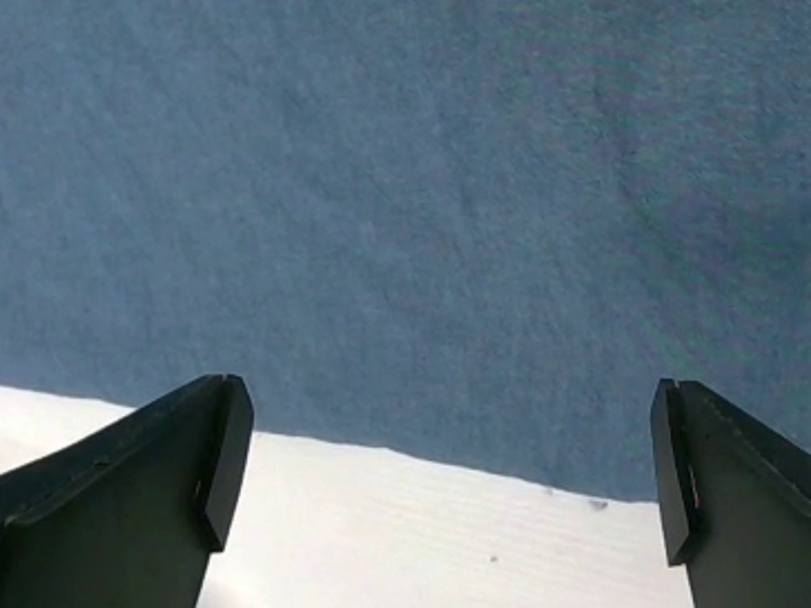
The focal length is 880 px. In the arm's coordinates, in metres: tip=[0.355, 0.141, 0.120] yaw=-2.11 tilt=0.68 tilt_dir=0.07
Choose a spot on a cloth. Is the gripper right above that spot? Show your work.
Cloth: at (413, 96)
Going straight down, the gripper lands at: (617, 249)
Offset right in the picture ≈ -0.059 m
Offset up in the picture ≈ 0.037 m
Picture right, in the arm's axes = (cos(yaw), sin(yaw)) = (cos(-2.11), sin(-2.11)) = (-0.513, -0.858)
Picture up, in the arm's axes = (-sin(yaw), cos(yaw)) = (0.858, -0.513)
Move = offset right × picture right + offset up × picture up = -0.059 × (-0.513, -0.858) + 0.037 × (0.858, -0.513) = (0.062, 0.032) m
New position = tip + move = (0.355, 0.141) + (0.062, 0.032) = (0.417, 0.173) m
Length of the move = √(0.062² + 0.032²) = 0.070 m
Lined up (within 0.02 m)? 0.070 ≥ 0.02, so no
